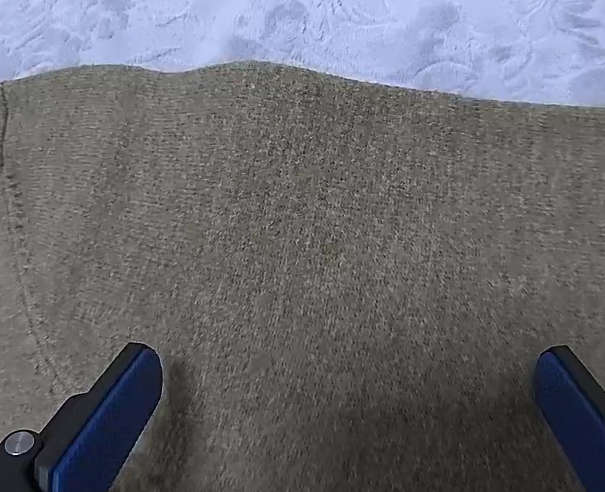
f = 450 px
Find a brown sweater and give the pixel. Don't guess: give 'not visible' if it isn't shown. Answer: (342, 246)
